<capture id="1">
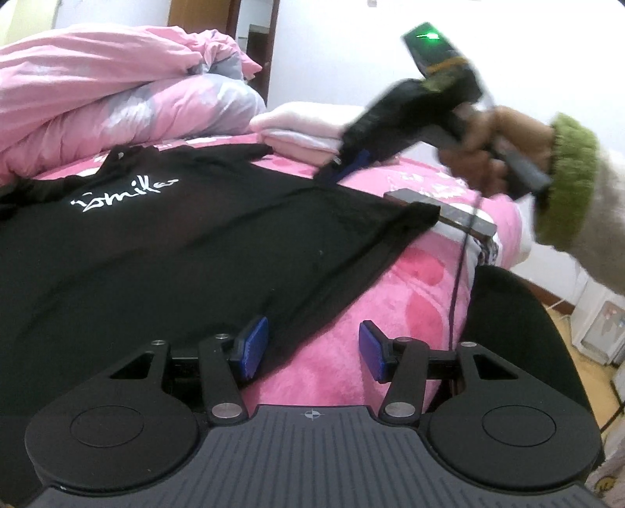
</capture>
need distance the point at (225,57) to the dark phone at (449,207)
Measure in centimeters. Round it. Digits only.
91
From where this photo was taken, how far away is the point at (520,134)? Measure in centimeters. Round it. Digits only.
19
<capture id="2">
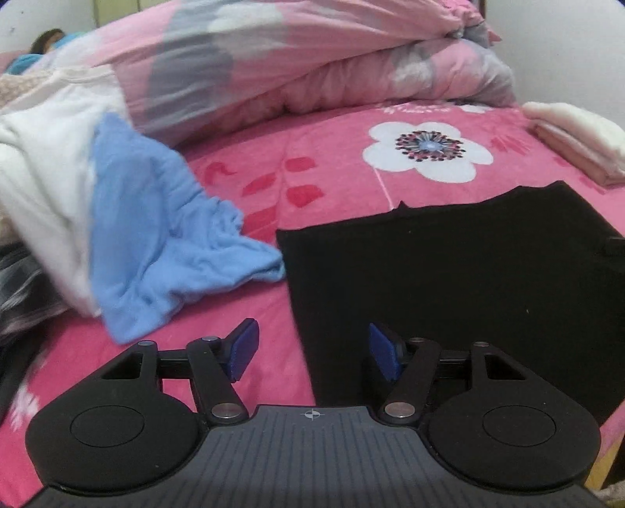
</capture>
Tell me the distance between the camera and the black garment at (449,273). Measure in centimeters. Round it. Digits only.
23
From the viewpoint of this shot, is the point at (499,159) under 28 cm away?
No
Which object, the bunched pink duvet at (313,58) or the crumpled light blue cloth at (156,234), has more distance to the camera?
bunched pink duvet
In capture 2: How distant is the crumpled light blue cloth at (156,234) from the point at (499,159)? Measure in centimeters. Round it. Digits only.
53
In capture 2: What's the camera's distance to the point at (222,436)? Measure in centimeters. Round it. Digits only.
5
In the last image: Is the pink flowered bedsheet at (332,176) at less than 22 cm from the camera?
No
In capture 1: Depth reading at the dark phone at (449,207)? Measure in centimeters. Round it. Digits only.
38
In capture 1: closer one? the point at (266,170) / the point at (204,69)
point at (266,170)
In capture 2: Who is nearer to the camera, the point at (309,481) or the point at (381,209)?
point at (309,481)
